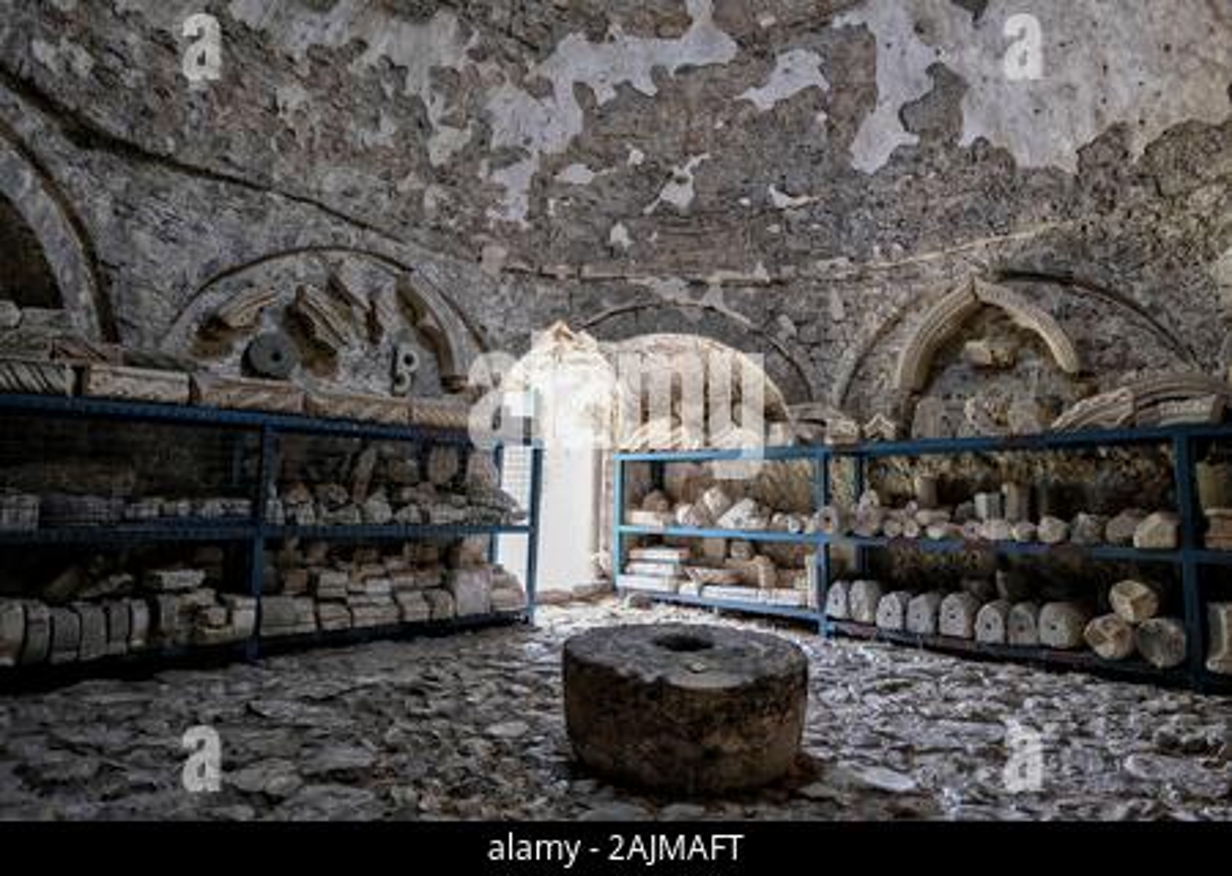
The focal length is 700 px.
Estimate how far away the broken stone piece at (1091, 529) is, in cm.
524.2
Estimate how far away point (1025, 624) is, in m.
5.46
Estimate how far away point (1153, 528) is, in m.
4.89
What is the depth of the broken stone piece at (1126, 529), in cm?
512.9
